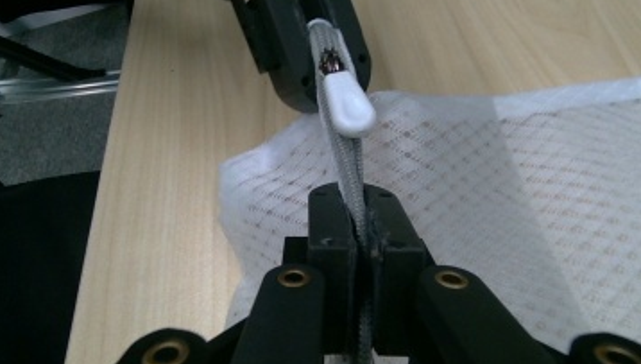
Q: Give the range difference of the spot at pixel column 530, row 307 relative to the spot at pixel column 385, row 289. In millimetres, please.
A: Roughly 61 mm farther from the camera.
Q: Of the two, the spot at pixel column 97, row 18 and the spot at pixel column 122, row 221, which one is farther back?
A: Probably the spot at pixel column 97, row 18.
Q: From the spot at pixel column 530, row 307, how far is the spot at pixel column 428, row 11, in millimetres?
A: Best guess: 170 mm.
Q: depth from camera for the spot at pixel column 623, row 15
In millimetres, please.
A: Looks like 217 mm.
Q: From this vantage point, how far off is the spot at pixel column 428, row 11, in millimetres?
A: About 228 mm.
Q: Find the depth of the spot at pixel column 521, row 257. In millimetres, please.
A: It's roughly 149 mm from the lens.
